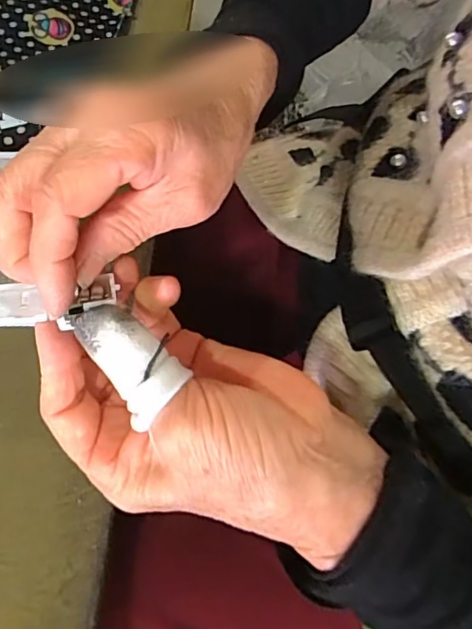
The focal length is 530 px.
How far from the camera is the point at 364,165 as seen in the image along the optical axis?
0.994ft

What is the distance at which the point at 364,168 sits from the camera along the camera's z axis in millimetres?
302

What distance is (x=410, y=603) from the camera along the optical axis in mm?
232

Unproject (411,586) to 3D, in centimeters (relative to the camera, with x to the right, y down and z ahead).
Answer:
(5.6, 8.9, 23.0)

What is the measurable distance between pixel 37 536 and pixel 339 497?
5.45 inches

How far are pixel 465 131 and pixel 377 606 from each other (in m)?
0.177

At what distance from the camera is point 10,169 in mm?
176

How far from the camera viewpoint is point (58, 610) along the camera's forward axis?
0.253 m

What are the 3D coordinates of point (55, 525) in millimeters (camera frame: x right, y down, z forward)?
(-88, 93, 261)

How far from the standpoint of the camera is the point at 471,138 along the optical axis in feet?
0.698

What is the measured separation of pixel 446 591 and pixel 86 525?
145 millimetres

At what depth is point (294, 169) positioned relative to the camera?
432mm

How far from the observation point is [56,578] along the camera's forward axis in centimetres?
25.6

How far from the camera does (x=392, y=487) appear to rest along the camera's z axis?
0.762 feet

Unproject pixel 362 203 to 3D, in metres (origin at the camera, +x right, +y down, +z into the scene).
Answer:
(0.063, -0.064, 0.291)
